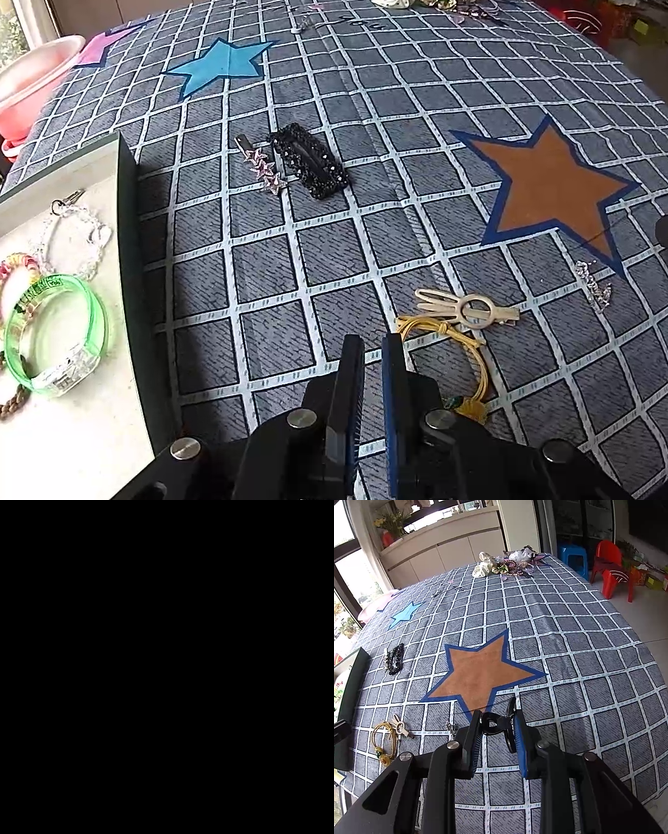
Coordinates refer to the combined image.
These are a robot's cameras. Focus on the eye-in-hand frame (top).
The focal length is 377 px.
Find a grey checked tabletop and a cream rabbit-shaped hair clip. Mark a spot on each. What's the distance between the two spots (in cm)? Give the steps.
Grey checked tabletop: pixel (309, 272), depth ≈ 20.1 cm
Cream rabbit-shaped hair clip: pixel (465, 310), depth ≈ 18.6 cm
Offset across the image ≈ 8.4 cm
Depth offset = 20.1 − 18.6 = 1.5 cm
Total distance = √(offset across the image² + depth offset²) = √(8.4² + 1.5²) = 8.5 cm
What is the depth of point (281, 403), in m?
0.161
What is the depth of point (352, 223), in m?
0.219
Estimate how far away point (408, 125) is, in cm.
27.5
